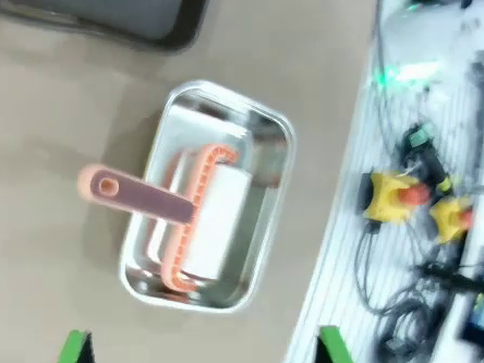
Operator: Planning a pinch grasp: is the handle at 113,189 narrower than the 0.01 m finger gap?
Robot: no
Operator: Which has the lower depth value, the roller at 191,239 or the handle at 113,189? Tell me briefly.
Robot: The handle is closer to the camera.
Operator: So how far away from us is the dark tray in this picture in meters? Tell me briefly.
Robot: About 0.33 m from the camera.
